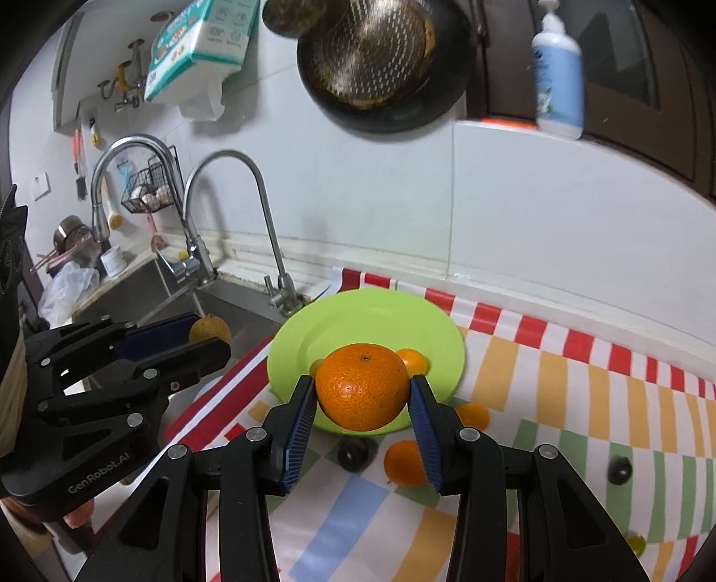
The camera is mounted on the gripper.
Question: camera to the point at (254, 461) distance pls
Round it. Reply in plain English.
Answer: I'd say 6 centimetres.

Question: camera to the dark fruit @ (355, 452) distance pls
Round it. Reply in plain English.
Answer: I'd say 20 centimetres.

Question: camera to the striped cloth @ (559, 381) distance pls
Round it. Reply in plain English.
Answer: I'd say 25 centimetres.

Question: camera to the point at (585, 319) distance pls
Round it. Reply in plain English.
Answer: I'd say 27 centimetres.

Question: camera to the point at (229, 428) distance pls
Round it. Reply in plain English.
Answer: I'd say 24 centimetres.

